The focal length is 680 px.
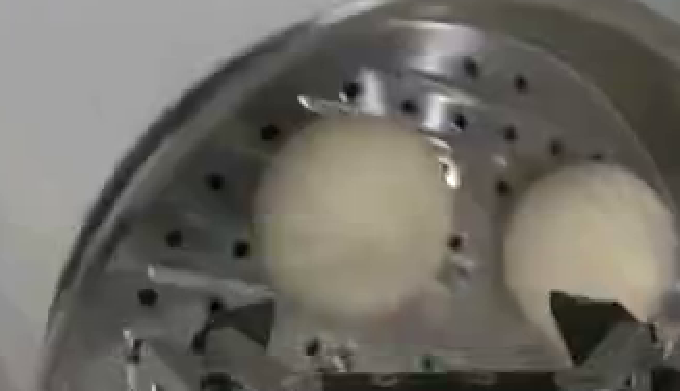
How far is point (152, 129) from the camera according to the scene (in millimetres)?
233

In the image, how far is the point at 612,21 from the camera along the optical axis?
0.219 metres

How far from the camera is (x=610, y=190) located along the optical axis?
0.873 feet

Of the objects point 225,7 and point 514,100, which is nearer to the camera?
point 514,100

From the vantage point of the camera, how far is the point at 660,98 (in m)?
0.272

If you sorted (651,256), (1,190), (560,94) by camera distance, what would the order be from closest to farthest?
(651,256) < (560,94) < (1,190)

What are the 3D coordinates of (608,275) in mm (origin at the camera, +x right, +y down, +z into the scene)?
(103, 30, 255)

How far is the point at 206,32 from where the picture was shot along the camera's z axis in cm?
38.9

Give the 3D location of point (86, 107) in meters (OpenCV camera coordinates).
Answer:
(-0.137, -0.048, 0.374)

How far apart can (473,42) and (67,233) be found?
24.1 centimetres

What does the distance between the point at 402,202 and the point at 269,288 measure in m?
0.067

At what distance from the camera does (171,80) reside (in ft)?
1.264

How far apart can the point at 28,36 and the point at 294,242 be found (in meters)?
0.224

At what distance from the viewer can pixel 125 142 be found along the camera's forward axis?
1.253ft

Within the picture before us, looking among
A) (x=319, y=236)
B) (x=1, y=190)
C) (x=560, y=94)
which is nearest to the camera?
(x=319, y=236)

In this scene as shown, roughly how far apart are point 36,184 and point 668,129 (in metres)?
0.317

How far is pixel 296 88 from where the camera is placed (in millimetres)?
256

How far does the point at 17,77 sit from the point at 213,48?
103 millimetres

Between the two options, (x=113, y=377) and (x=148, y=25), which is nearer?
(x=113, y=377)

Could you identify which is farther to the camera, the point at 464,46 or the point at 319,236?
the point at 464,46

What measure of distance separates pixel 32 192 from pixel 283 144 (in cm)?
18.8

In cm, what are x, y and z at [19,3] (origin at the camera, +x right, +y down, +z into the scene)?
(-16.7, -10.1, 35.9)

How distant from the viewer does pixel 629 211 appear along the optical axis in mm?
260
